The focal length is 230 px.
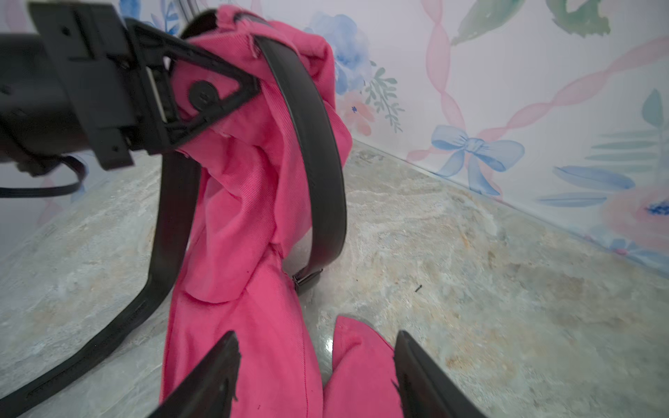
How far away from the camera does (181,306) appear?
341 millimetres

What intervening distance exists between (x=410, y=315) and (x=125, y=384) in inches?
16.43

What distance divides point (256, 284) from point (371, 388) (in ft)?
0.66

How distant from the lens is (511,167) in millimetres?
421

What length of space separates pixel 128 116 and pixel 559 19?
0.44m

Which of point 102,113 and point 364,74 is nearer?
point 102,113

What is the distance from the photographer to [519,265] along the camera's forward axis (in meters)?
0.40

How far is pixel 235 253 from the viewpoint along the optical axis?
0.851 feet

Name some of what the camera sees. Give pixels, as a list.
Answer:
- black belt (318, 162)

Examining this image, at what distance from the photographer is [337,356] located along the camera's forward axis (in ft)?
1.09

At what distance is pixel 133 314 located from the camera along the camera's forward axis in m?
0.34

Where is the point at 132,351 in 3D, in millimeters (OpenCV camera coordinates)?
(-276, 196, 345)

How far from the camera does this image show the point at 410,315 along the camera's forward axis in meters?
0.36

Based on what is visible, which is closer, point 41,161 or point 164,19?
point 41,161

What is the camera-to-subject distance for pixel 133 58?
0.12 metres

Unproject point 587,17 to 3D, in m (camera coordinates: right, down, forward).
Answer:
(0.302, -0.201, 0.265)

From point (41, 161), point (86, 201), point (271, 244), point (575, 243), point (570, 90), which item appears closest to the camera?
point (41, 161)

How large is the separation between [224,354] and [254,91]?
15.6 cm
